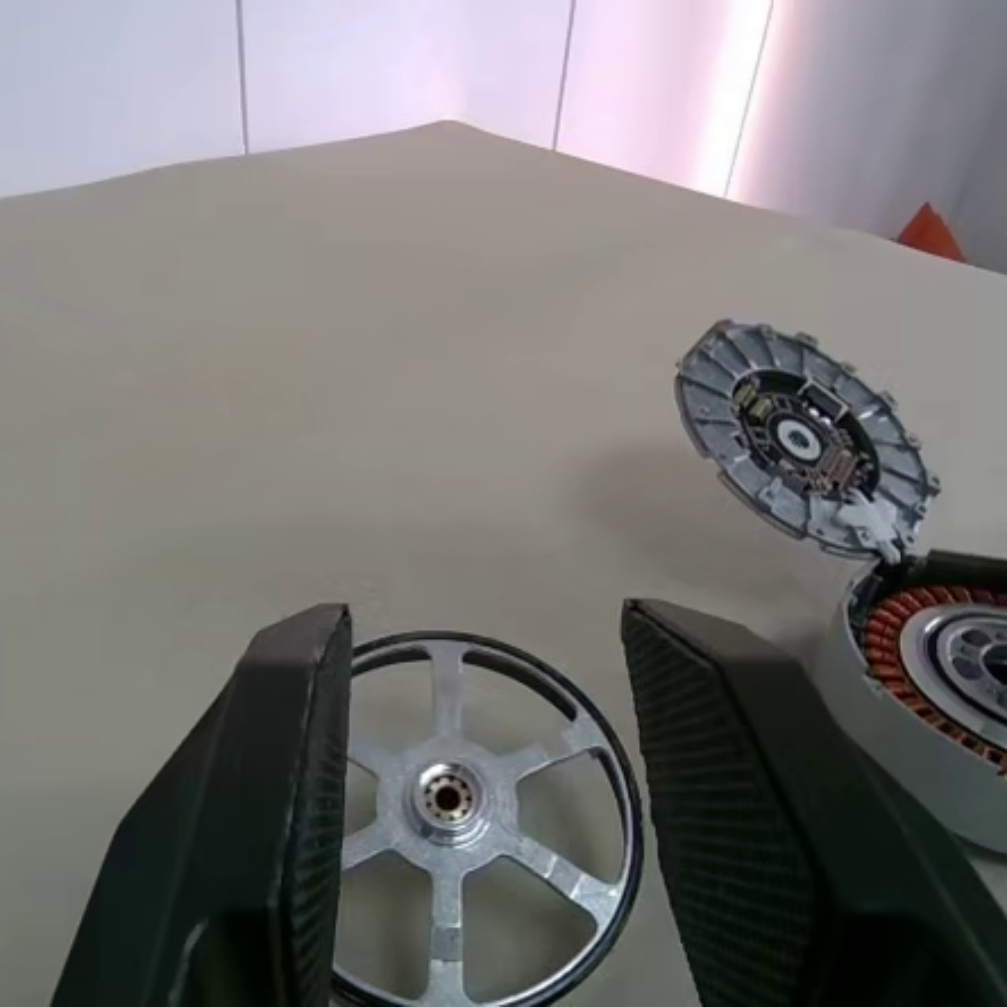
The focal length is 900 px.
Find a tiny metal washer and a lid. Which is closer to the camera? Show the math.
Tiny metal washer: pixel (447, 792), depth ~ 18.9 cm
Lid: pixel (810, 447), depth ~ 28.6 cm
Depths: 18.9 < 28.6
Closer: tiny metal washer
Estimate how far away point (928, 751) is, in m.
0.214
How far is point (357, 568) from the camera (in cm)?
29.1
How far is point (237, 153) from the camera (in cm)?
71.7
